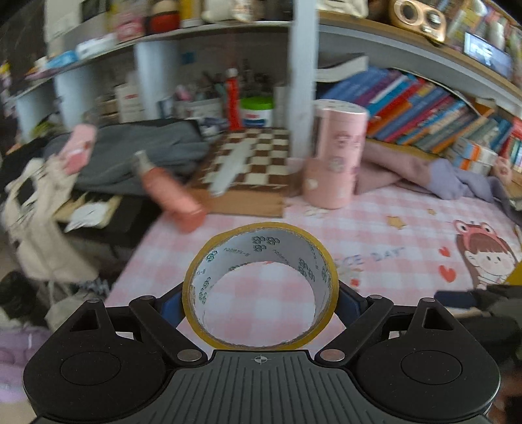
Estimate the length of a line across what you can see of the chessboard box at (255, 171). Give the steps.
True size ≈ 14.6 cm
Edge pixels: (199, 167), (288, 174)
Apparent size = √((288 - 199)² + (174 - 167)²) = 89 px
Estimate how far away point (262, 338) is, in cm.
22.2
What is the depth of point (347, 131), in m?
0.292
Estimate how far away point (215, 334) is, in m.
0.223
